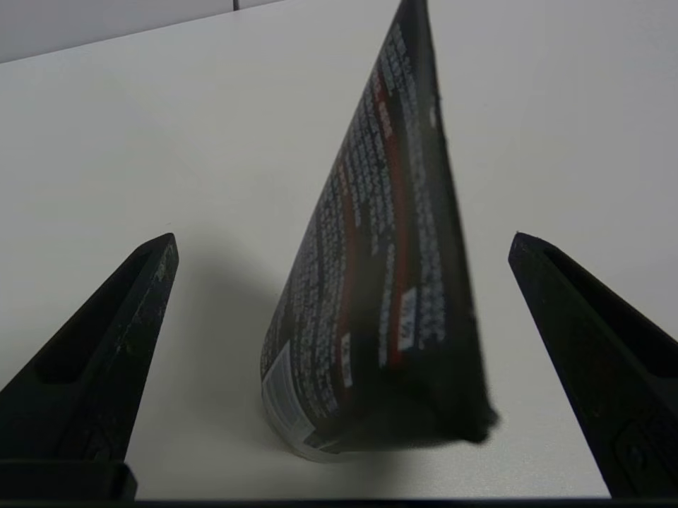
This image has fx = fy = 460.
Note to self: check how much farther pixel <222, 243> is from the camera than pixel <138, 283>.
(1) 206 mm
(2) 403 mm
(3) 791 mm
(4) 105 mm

(4) 105 mm

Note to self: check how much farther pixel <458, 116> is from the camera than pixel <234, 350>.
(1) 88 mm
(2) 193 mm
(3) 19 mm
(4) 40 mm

(1) 88 mm

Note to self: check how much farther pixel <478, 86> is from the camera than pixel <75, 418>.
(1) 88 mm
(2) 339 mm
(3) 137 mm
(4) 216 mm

(4) 216 mm

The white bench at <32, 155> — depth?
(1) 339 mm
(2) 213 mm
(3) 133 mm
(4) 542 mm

(2) 213 mm

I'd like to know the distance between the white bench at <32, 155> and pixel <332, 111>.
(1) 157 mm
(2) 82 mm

(1) 157 mm

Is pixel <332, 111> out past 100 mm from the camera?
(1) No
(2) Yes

(2) Yes

